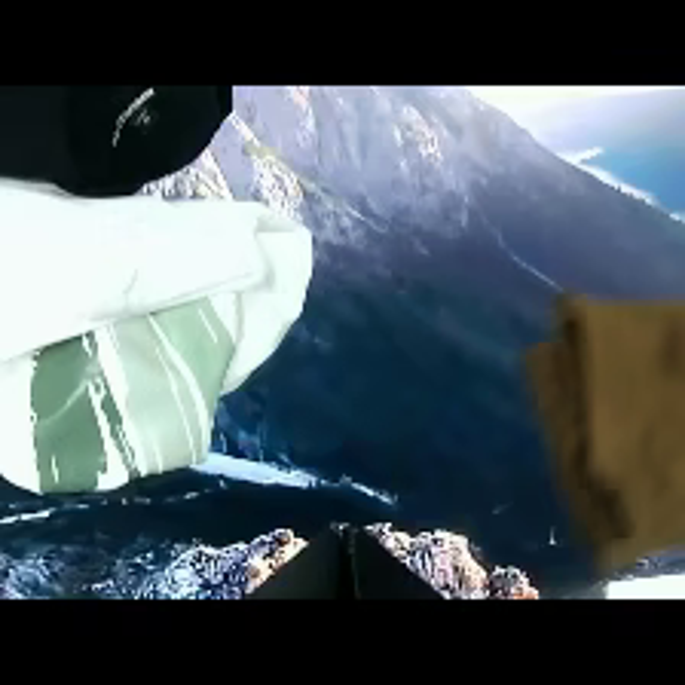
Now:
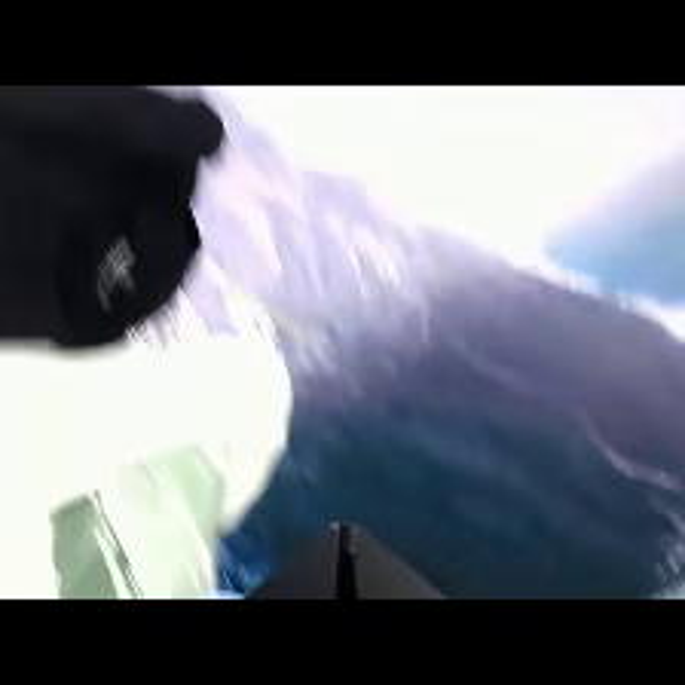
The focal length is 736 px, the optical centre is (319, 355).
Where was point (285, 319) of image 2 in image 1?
[315, 189]
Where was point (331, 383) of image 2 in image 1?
[358, 266]
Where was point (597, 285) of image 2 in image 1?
[650, 194]
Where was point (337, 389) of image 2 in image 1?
[363, 273]
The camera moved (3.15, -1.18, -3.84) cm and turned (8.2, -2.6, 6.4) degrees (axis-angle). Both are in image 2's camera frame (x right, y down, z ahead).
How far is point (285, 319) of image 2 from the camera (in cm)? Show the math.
Same point in image 1: (315, 189)
Lens distortion: small
Corrected for the turn = (315, 189) rotated by (-8.2, 2.6, -6.4) degrees = (336, 296)
Disparity in x = 336 - 285 = 51 px
Pixels from centre = 336 - 319 = 17 px
Depth = (focal length * move right - pixels from centre * move ahead) / disparity = (736 * 3.15 - 17 * (-3.84)) / 51 = (2318.4 - (-65.28)) / 51 = 2383.68 / 51 = 46.7 cm
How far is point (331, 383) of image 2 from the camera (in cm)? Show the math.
Same point in image 1: (358, 266)
Lens distortion: small
Corrected for the turn = (358, 266) rotated by (-8.2, 2.6, -6.4) degrees = (387, 366)
Disparity in x = 387 - 331 = 56 px
Pixels from centre = 387 - 319 = 68 px
Depth = (focal length * move right - pixels from centre * move ahead) / disparity = (736 * 3.15 - 68 * (-3.84)) / 56 = (2318.4 - (-261.12)) / 56 = 2579.52 / 56 = 46.1 cm
